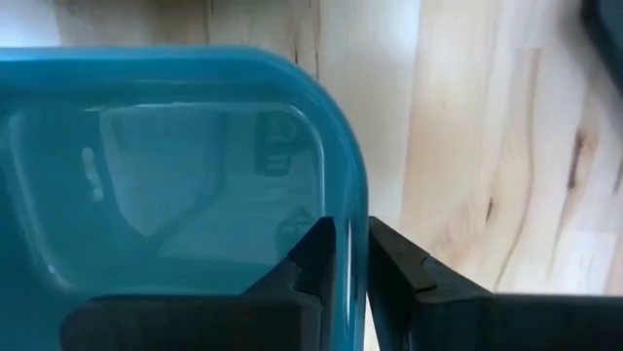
Question: Need depth of point (238, 119) from the camera.
Answer: 14.6 cm

Question: What is the distance between the camera and point (513, 52)?
Answer: 14.1 cm

Question: Looking at this photo, what's the depth of point (531, 222)?
Answer: 15.9 cm

